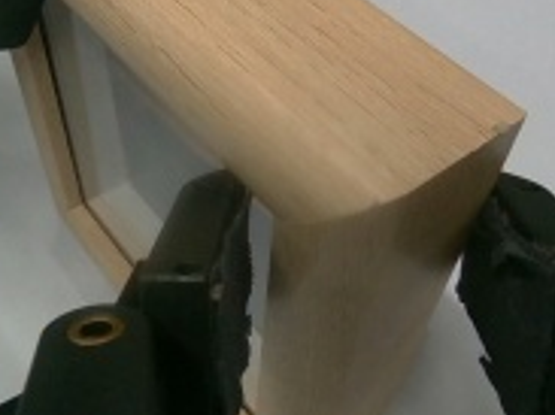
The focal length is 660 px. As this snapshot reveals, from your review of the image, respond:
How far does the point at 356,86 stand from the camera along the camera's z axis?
81 millimetres

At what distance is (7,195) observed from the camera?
22.5 cm

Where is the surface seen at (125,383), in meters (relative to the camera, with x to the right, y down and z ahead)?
(-0.014, 0.016, 0.062)

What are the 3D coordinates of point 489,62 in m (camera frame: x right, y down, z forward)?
(0.090, -0.061, 0.274)

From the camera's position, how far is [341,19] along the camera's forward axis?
88 millimetres

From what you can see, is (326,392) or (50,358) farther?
(326,392)

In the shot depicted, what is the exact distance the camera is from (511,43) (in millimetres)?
282

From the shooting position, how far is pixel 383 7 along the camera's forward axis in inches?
11.67

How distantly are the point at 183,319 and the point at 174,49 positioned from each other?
0.034 metres

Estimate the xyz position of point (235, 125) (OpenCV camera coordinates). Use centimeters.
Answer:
(-0.5, -1.0, 7.9)

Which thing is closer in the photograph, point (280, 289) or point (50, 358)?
point (50, 358)

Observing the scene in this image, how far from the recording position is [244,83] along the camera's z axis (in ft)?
0.259

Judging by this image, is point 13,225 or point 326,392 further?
point 13,225

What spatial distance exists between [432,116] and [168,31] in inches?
1.38

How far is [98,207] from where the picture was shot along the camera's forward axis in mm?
185

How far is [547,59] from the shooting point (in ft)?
0.908

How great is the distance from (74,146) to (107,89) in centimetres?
5.4

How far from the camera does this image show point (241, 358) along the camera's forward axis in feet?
0.283

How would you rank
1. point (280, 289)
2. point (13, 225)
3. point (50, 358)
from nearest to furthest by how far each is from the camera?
1. point (50, 358)
2. point (280, 289)
3. point (13, 225)

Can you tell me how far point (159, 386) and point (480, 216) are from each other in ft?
0.168

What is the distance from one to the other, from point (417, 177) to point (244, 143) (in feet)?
0.068

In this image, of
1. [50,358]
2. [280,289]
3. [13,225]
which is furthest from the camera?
[13,225]
